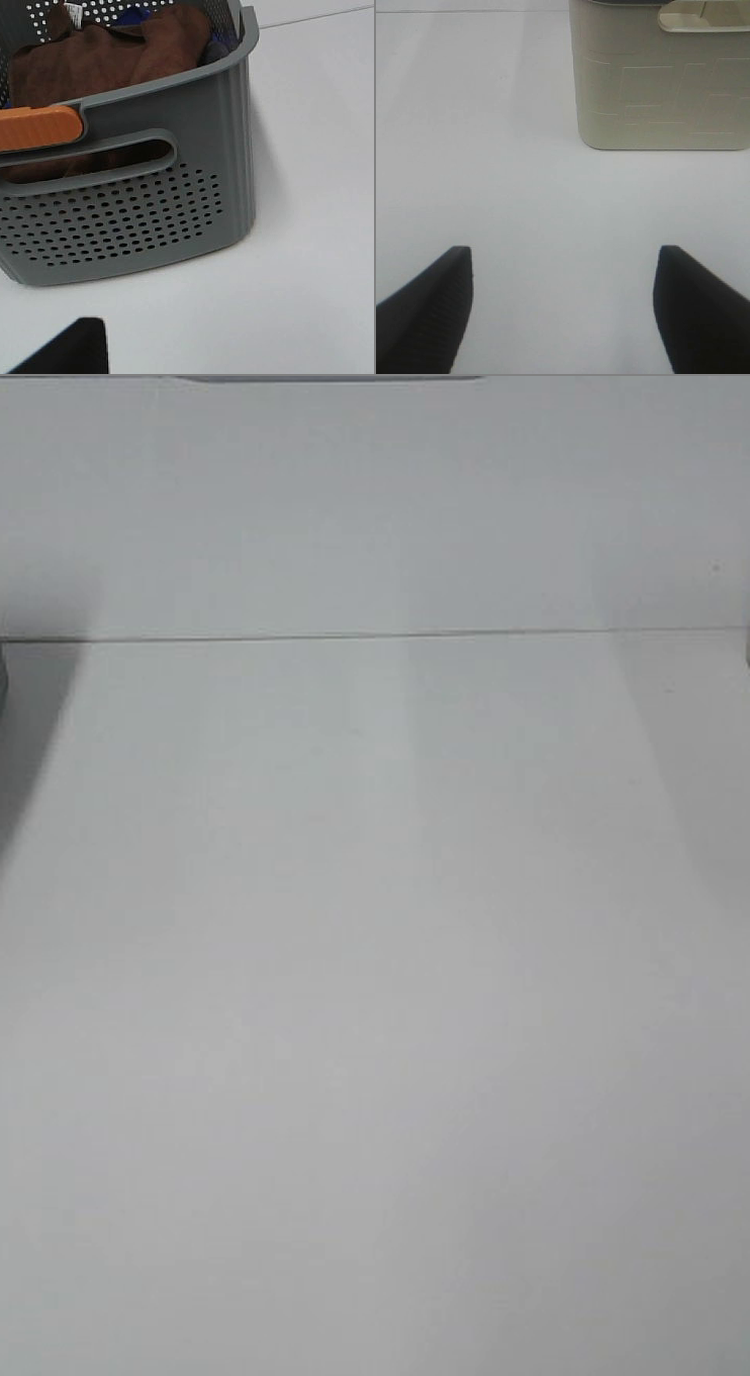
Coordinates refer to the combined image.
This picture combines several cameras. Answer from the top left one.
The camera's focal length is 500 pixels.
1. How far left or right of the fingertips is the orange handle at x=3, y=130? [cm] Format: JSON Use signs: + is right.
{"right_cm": -13.6}
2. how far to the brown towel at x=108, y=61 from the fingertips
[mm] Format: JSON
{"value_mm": 403}
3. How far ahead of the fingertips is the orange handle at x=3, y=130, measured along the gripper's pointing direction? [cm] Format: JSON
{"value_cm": 19.1}
